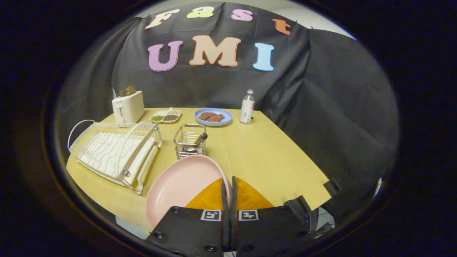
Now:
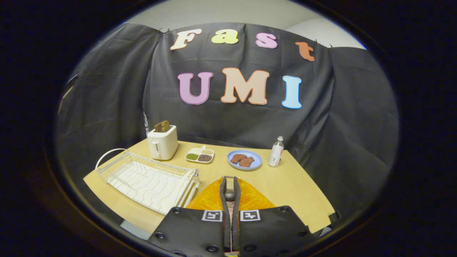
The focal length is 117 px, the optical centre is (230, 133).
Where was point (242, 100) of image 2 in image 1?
[211, 62]
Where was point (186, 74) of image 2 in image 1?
[157, 45]
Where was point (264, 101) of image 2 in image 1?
[234, 63]
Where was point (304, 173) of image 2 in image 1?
[280, 132]
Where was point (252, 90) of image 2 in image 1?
[222, 54]
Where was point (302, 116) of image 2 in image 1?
[274, 78]
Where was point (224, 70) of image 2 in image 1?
[194, 38]
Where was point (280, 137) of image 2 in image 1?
[250, 91]
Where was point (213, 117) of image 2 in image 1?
[181, 81]
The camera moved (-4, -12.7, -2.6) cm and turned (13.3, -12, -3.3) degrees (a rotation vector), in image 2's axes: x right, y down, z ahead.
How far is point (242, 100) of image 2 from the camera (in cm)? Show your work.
Match in image 1: (211, 62)
Lens distortion: too large to triangulate
Depth by eye ≈ 84.8 cm
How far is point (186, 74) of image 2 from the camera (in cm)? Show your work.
Match in image 1: (157, 45)
Lens distortion: too large to triangulate
Depth by eye ≈ 79.7 cm
